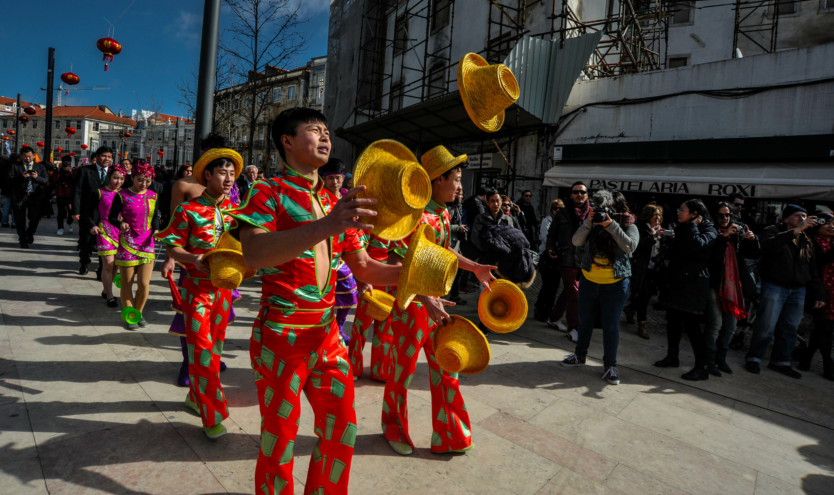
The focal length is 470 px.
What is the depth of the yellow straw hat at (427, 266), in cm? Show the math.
Edge pixels: (430, 226), (401, 309)
Physical span ≈ 35.2 cm
Apparent span = √((430 - 401)² + (309 - 226)²) = 88 px
Distance from the camera = focal length · physical span / apparent span = 470 · 35.2 / 88 = 188.0 cm
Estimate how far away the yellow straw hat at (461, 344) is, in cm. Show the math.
Edge pixels: (461, 316), (461, 373)
Physical span ≈ 29.0 cm
Apparent span = 373 - 316 = 57 px
Distance from the camera = focal length · physical span / apparent span = 470 · 29.0 / 57 = 239.1 cm
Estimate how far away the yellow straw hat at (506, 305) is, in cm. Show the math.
Edge pixels: (502, 278), (502, 333)
Physical span ≈ 30.7 cm
Apparent span = 333 - 278 = 55 px
Distance from the camera = focal length · physical span / apparent span = 470 · 30.7 / 55 = 262.3 cm
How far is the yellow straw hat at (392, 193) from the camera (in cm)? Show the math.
Edge pixels: (391, 139), (391, 240)
Physical span ≈ 39.0 cm
Apparent span = 240 - 139 = 101 px
Distance from the camera = focal length · physical span / apparent span = 470 · 39.0 / 101 = 181.5 cm
